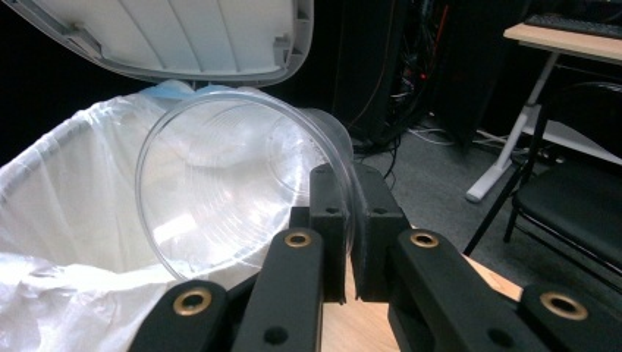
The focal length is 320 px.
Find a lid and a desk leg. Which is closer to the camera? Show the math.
Lid: pixel (232, 41), depth ≈ 24.7 cm
Desk leg: pixel (490, 176), depth ≈ 163.0 cm
Compare the depths: 24.7 < 163.0
Closer to the camera: lid
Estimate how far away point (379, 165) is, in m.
1.75
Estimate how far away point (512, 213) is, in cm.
115.3
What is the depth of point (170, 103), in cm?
28.7
